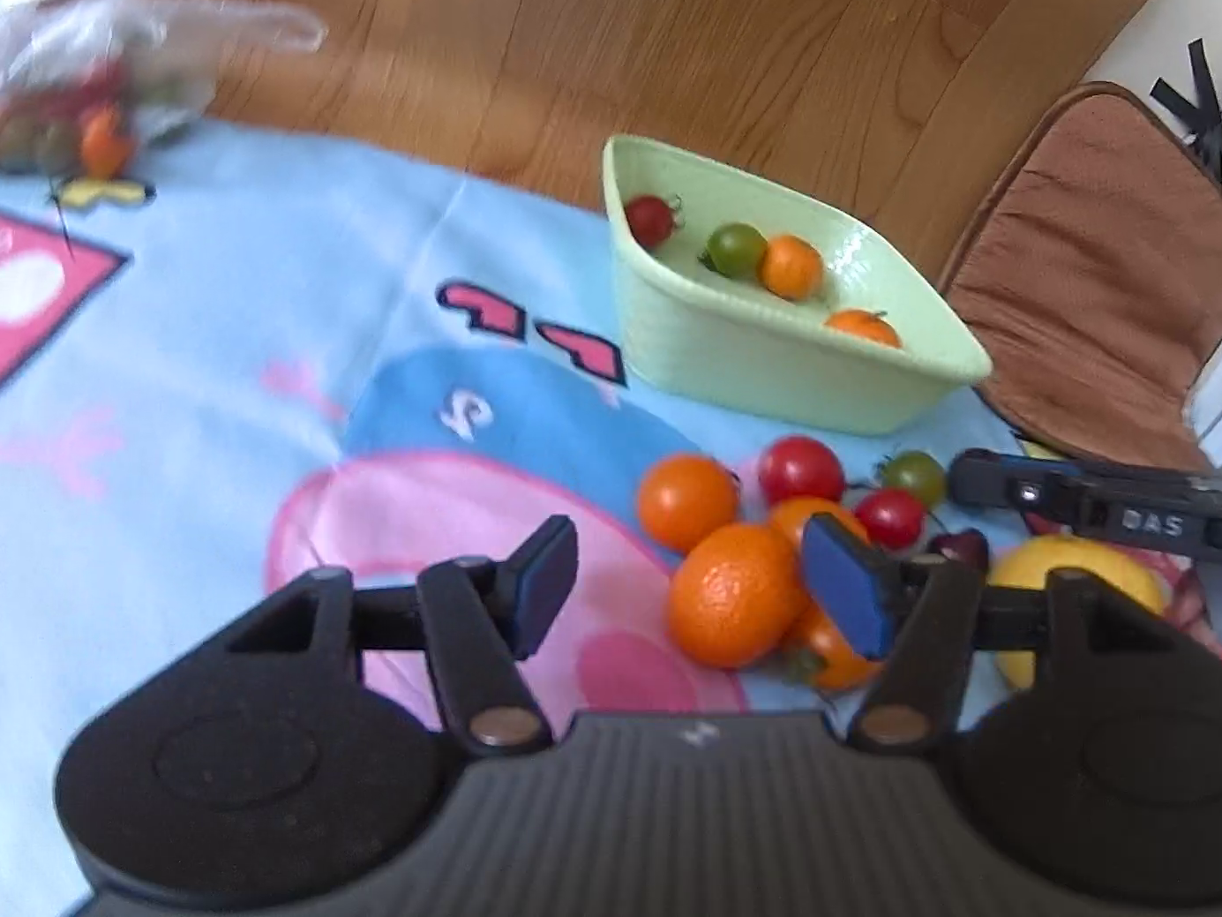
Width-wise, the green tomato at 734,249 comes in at 3 cm.
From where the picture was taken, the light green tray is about 23 cm away.
